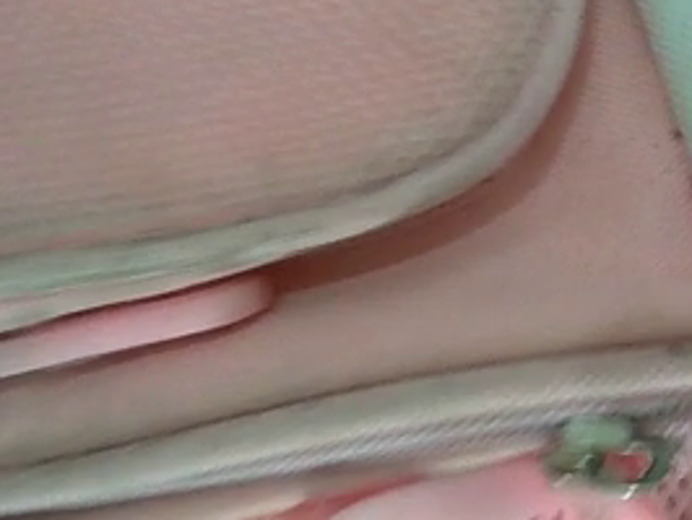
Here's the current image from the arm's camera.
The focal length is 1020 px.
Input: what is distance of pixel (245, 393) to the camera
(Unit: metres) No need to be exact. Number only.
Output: 0.12
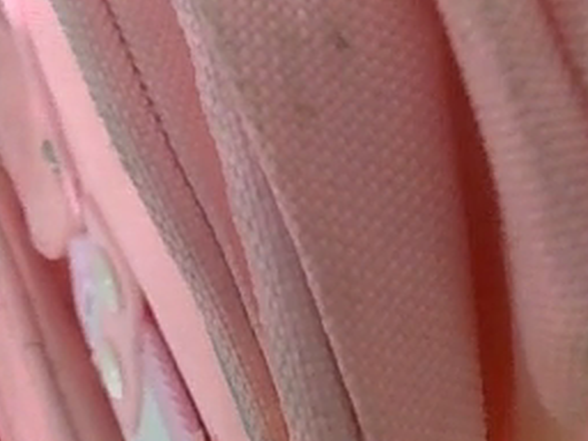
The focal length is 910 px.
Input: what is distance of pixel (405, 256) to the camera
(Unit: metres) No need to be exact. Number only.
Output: 0.07
